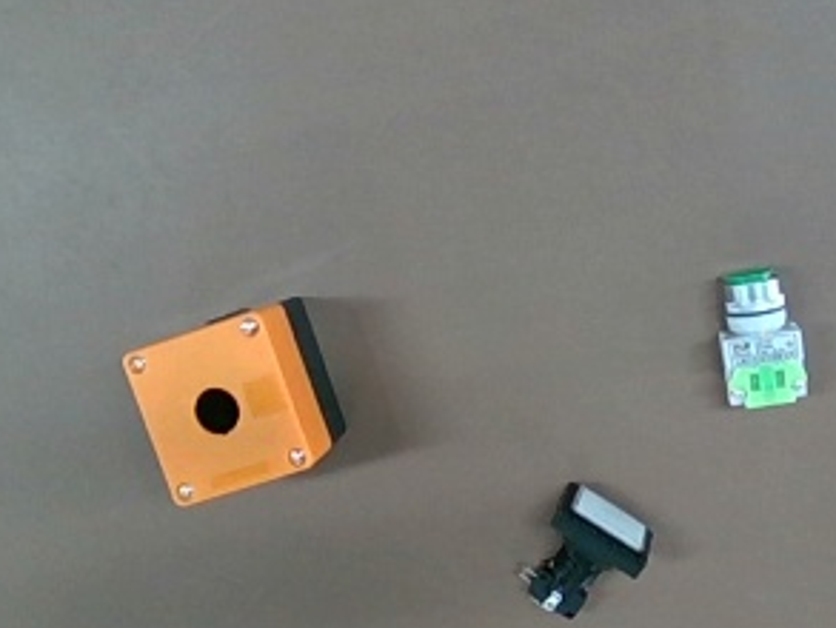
How wide does the orange box measure, in cm?
9 cm.
Can u tell how long the green-capped switch is
Measure in cm.
6 cm.
need width of the green-capped switch
Measure in cm.
4 cm.
How far is the green-capped switch at 766,349 to the orange box at 238,401, in cm?
25 cm.
I'd like the distance from the camera to the orange box. Measure in cm.
50 cm.
